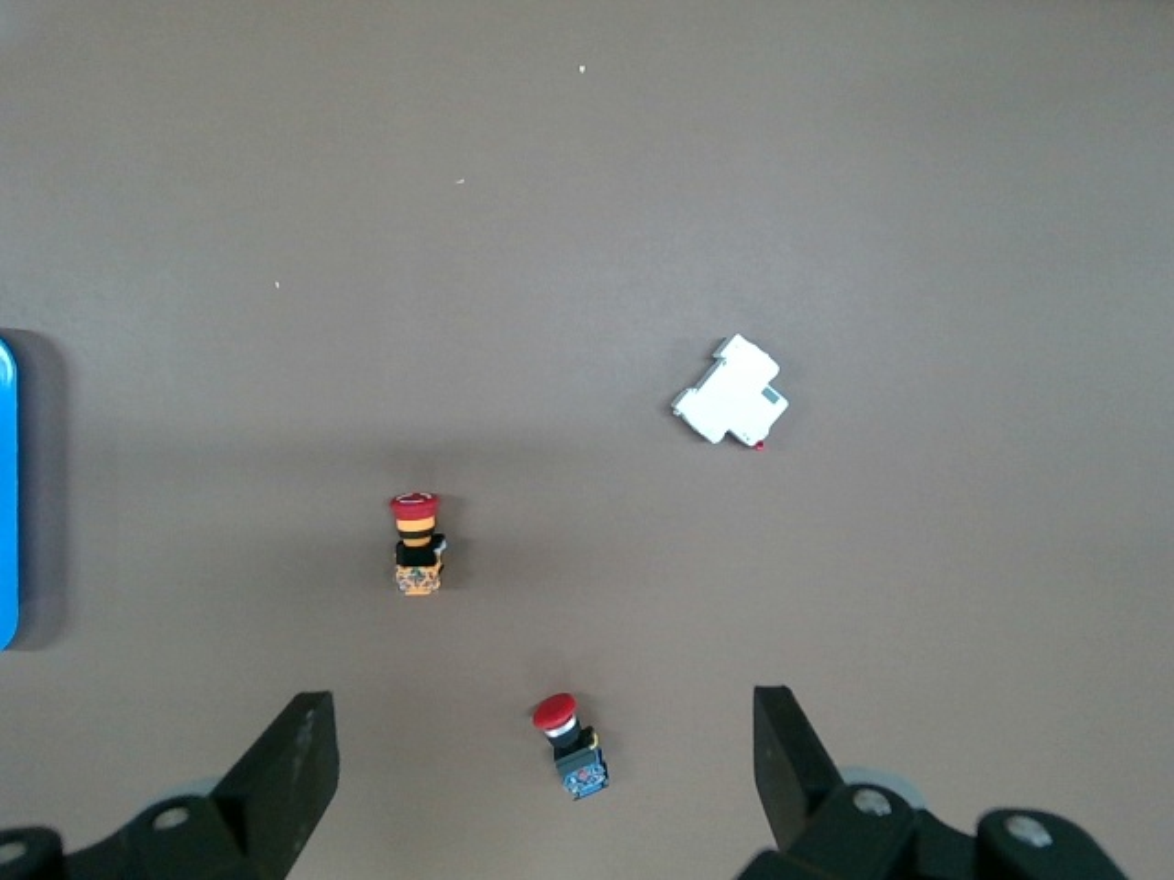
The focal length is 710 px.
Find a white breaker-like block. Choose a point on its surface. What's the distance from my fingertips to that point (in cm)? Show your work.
Where the fingertips would meet: at (544, 701), depth ≈ 16.4 cm
White breaker-like block: at (736, 402), depth ≈ 54.1 cm
Ahead = object depth - fingertip depth = 54.1 - 16.4 = 37.7 cm
Right of the fingertips ≈ 12.2 cm
Down from the fingertips ≈ -9.1 cm
Straight-line distance = √(ahead² + right² + down²) = √(37.7² + 12.2² + (-9.1)²) = 40.7 cm
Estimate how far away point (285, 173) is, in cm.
55.3
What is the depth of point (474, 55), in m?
0.546
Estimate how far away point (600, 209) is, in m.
0.559
